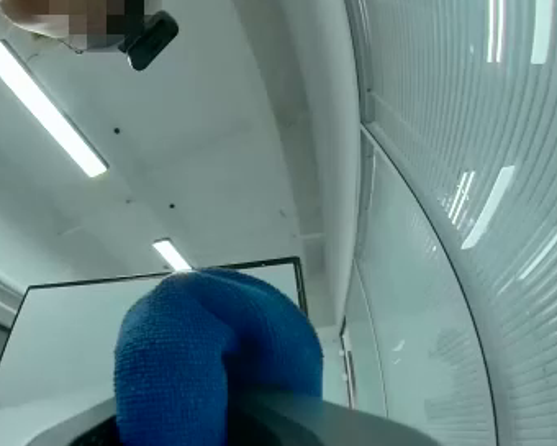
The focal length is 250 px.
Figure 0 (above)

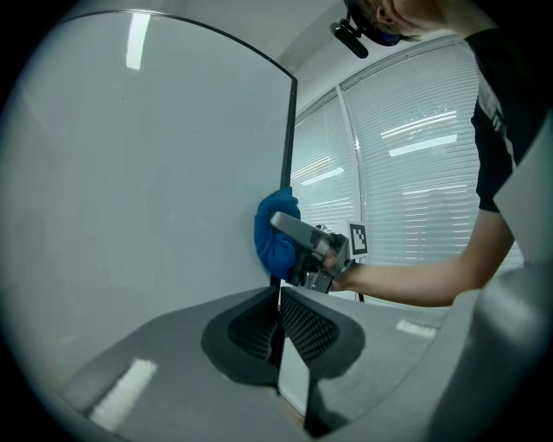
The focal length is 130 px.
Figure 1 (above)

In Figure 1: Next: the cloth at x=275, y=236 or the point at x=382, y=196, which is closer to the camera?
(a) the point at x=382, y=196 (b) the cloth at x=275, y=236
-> (b) the cloth at x=275, y=236
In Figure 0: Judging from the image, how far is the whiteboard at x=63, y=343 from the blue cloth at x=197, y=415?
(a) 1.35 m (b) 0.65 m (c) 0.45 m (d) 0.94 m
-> (d) 0.94 m
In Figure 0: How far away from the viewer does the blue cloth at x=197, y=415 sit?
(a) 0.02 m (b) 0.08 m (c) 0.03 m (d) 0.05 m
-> (d) 0.05 m
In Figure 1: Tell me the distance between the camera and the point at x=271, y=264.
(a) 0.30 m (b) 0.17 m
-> (b) 0.17 m
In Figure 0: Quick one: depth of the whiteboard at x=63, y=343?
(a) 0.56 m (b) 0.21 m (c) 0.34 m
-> (a) 0.56 m
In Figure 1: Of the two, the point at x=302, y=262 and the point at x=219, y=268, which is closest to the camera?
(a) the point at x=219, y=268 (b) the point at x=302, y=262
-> (a) the point at x=219, y=268
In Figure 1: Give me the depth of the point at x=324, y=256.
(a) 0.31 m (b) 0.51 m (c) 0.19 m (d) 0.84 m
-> (c) 0.19 m
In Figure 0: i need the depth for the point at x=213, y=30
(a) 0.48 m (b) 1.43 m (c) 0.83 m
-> (b) 1.43 m
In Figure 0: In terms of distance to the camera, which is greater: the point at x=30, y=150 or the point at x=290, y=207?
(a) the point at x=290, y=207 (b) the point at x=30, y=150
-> (a) the point at x=290, y=207
